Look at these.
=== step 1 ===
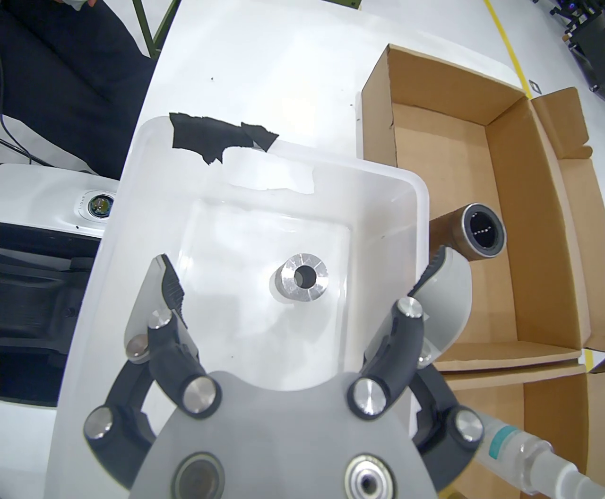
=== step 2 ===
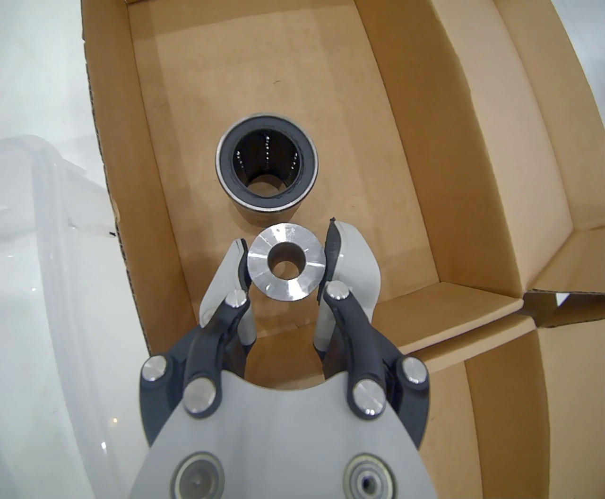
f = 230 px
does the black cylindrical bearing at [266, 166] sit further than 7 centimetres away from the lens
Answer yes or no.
Yes

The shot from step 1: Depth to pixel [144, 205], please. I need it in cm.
Close to 15 centimetres.

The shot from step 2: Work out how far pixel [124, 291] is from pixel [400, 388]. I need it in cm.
Straight line: 19 centimetres.

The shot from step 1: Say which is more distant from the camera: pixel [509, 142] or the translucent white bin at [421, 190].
That's pixel [509, 142].

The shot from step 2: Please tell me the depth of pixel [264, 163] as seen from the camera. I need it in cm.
I'd estimate 15 centimetres.

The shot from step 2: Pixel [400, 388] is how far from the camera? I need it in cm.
Pixel [400, 388] sits about 6 centimetres away.

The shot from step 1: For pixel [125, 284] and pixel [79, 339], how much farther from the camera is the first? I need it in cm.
I'd say 4 centimetres.

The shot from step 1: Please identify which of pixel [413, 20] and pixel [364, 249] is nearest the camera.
I'd say pixel [364, 249].

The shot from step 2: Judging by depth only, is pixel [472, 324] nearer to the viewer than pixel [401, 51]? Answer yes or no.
Yes

